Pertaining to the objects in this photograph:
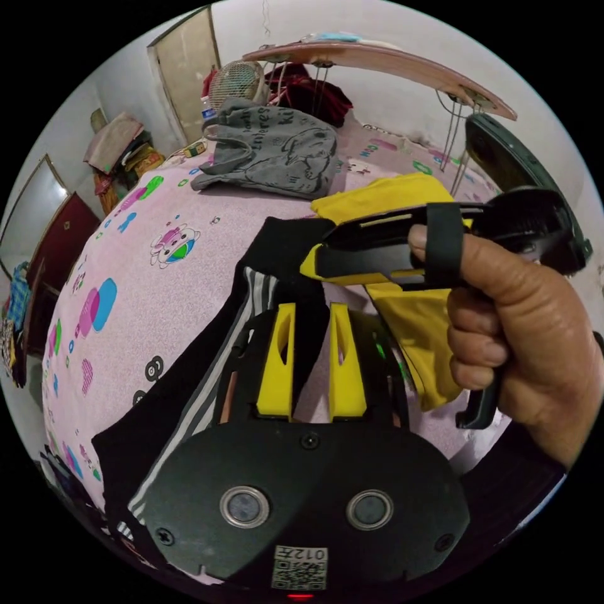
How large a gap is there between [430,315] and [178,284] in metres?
0.464

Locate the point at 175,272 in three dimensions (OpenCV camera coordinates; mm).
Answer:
(-289, -73, 329)

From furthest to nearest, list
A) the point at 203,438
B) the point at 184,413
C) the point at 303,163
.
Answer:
the point at 303,163, the point at 184,413, the point at 203,438

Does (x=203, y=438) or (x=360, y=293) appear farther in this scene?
(x=360, y=293)

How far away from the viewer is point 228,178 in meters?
0.360

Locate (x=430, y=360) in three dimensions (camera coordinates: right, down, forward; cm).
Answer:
(16.6, 7.4, 19.5)

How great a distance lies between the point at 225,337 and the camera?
278mm

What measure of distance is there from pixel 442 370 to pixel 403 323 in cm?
8.7

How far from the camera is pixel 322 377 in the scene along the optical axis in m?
0.263

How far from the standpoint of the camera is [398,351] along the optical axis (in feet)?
0.847

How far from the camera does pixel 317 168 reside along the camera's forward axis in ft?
1.141

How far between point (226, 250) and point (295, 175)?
24.7 centimetres

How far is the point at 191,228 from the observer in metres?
0.377

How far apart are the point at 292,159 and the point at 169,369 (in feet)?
1.816

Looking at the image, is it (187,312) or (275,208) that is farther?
(275,208)

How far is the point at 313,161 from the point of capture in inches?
13.63

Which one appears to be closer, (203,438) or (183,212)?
(203,438)

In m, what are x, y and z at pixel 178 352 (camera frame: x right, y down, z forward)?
(-0.230, 0.085, 0.268)

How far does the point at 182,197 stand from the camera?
0.434 metres

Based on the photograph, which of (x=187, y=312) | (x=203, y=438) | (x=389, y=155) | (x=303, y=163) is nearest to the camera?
(x=203, y=438)

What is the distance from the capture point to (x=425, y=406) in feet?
0.586

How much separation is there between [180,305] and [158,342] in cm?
8.7

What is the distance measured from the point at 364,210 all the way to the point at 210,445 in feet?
1.078
